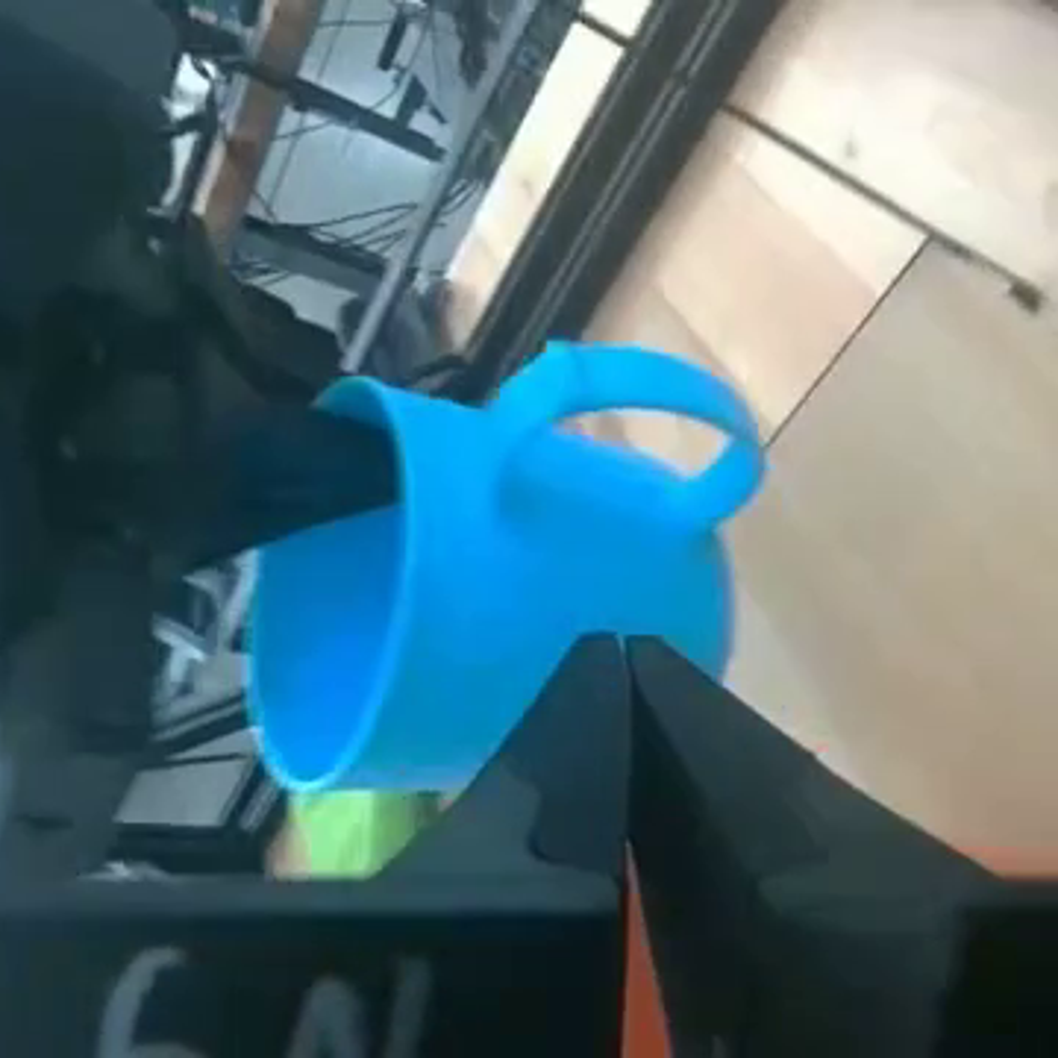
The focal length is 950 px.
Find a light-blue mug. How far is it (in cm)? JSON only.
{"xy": [542, 542], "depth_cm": 18.1}
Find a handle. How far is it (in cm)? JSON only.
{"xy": [583, 380], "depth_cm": 18.3}
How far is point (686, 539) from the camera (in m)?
0.202
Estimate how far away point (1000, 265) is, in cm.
28.1
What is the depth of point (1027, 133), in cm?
28.4
